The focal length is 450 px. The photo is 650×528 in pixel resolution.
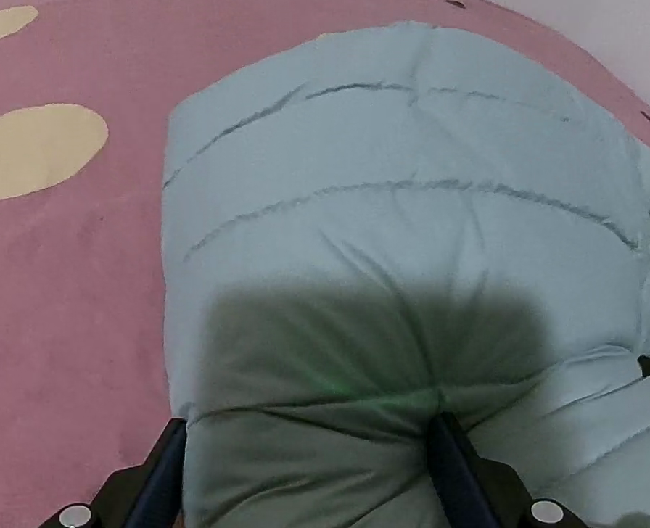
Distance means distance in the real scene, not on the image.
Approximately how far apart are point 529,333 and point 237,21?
0.37m

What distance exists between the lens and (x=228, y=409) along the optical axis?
0.315 ft

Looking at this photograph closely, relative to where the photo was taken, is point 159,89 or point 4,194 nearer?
point 4,194

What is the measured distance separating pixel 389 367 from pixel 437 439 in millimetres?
22

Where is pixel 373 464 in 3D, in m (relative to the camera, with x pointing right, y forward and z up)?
(0.011, 0.093, -0.045)

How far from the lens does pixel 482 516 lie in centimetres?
7.2

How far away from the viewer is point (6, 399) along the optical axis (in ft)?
0.40

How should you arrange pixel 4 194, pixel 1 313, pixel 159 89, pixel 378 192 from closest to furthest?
pixel 378 192, pixel 1 313, pixel 4 194, pixel 159 89

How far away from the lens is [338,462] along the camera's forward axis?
90mm

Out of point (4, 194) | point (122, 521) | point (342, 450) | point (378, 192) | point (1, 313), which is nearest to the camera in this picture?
point (122, 521)

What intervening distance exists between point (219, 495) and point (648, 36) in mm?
1042

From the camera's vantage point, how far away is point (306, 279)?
103mm

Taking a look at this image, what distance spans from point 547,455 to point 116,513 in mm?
100

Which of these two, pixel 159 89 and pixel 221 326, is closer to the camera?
pixel 221 326

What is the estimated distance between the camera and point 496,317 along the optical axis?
0.356ft

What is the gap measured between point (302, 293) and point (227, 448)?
0.129ft

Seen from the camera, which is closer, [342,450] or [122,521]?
[122,521]

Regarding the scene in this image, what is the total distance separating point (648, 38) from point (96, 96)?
978 mm

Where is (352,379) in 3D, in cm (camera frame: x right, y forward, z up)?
(0.6, 9.9, -2.6)

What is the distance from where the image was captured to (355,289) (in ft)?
0.34

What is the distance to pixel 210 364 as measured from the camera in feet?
0.34

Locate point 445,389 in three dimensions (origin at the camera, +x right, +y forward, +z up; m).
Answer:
(0.030, 0.106, -0.031)

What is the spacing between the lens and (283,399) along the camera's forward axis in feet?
0.31
